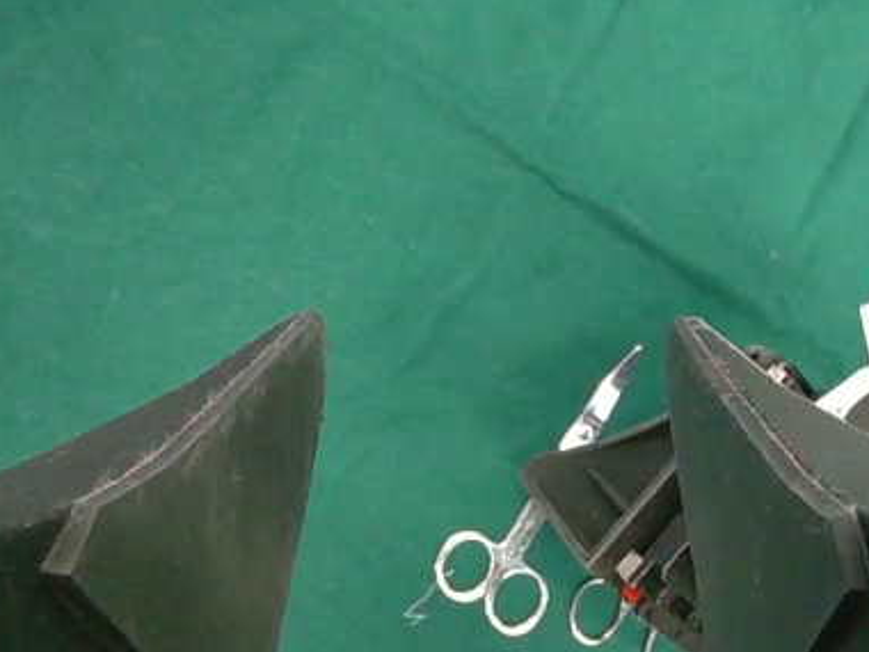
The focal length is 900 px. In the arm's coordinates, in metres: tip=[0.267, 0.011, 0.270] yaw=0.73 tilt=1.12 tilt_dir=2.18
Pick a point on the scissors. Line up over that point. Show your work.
Scissors: at (506, 554)
Going straight down, the gripper lands at: (380, 398)
Offset right in the image ≈ 0.057 m
Offset up in the image ≈ -0.067 m
Image right, in the arm's axes = (cos(yaw), sin(yaw)) = (cos(0.73), sin(0.73)) = (0.745, 0.667)
Image up, in the arm's axes = (-sin(yaw), cos(yaw)) = (-0.667, 0.745)
Move = offset right * image right + offset up * image up = 0.057 * (0.745, 0.667) + (-0.067) * (-0.667, 0.745) = (0.087, -0.012) m
Goal = tip + move = (0.267, 0.011) + (0.087, -0.012) = (0.354, -0.001) m
Distance to move = sqrt(0.087^2 + (-0.012)^2) = 0.088 m
Lined up already (within 0.02 m)? 0.088 >= 0.02, so no
